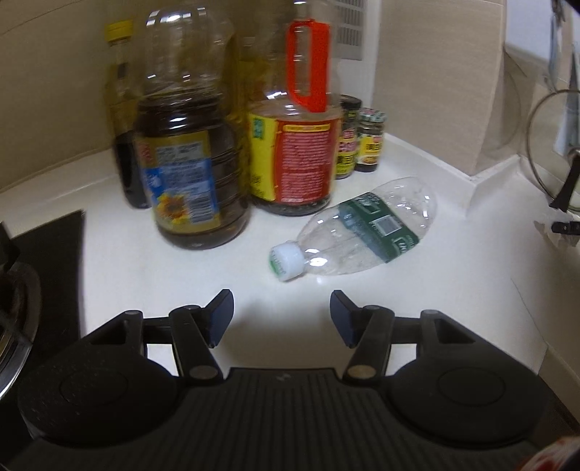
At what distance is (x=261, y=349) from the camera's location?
0.195 m

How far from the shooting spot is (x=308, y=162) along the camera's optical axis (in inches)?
11.11

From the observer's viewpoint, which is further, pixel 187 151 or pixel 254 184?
pixel 254 184

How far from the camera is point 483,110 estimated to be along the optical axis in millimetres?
271

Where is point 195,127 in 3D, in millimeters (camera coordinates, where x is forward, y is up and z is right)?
(202, 82, -71)

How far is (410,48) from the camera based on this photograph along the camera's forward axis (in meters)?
0.330

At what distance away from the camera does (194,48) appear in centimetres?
18.1

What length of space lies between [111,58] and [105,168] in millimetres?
216

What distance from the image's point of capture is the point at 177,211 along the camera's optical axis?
241 mm

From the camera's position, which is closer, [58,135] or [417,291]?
[417,291]

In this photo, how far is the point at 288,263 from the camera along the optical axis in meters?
0.229

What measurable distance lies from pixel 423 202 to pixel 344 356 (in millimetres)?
234

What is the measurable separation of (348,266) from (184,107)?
21.3cm

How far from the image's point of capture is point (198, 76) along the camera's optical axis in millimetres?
195

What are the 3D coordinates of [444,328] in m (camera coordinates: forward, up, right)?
(0.079, -0.036, 0.058)

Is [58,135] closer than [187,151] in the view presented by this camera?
No

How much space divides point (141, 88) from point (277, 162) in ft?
0.518

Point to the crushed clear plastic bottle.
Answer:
(359, 232)
